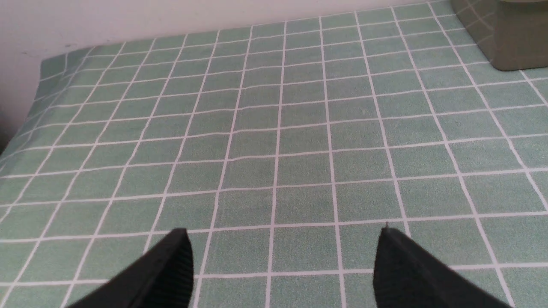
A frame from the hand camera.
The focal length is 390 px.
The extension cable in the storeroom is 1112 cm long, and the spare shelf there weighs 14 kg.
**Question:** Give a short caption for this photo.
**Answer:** A robot gripper faces a nearly bare green surface marked with a light grid.

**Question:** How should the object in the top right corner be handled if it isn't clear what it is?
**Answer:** Gently, with a light grip.

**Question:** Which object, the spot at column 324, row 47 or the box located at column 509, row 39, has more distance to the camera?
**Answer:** The spot at column 324, row 47.

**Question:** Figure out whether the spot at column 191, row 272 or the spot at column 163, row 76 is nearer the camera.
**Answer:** The spot at column 191, row 272.

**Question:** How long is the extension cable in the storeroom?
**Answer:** The extension cable is 1112 cm long.

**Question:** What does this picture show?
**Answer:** It shows a mostly empty green surface with a pale grid of lines, two dark gripper tips at the bottom edge, and part of a brownish object in the top right corner.

